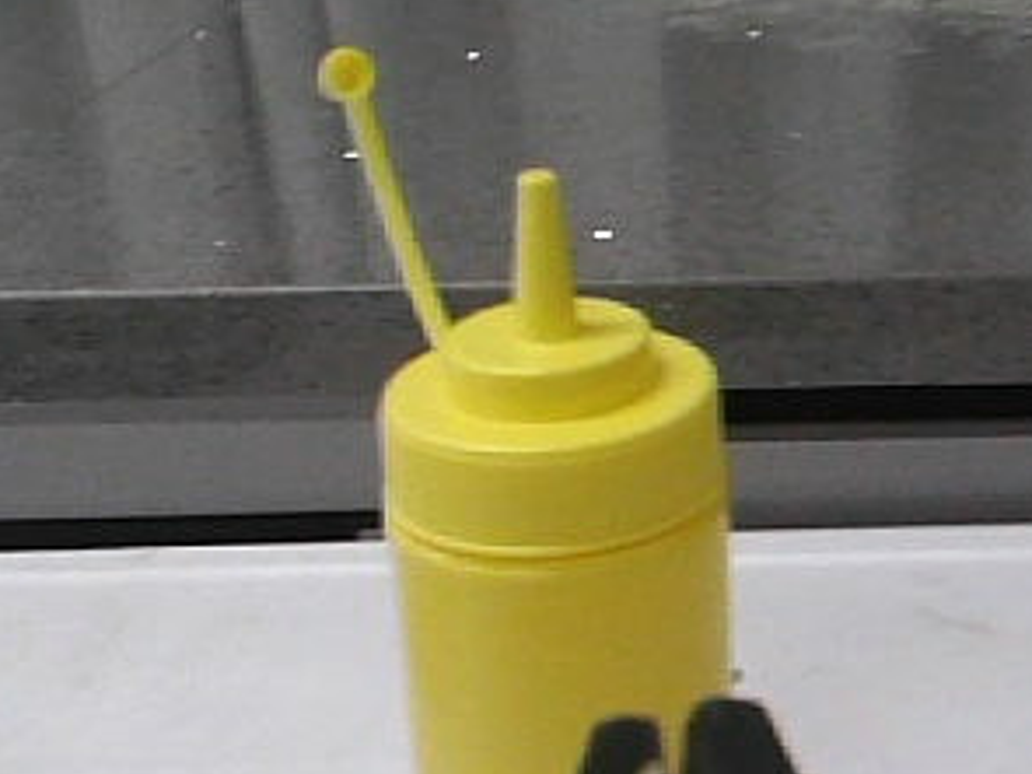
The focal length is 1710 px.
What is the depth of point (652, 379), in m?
0.292
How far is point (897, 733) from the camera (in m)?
0.472
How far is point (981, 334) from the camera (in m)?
0.545
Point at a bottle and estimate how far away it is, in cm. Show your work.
Location: (554, 429)
Opposite edges: (388, 512), (724, 466)
Size in the image = sqrt((724 - 388)^2 + (512 - 466)^2) = 339 px
True size ≈ 5.7 cm
Distance from the camera = focal length * true size / size in the image = 1710 * 5.7 / 339 = 28.8 cm
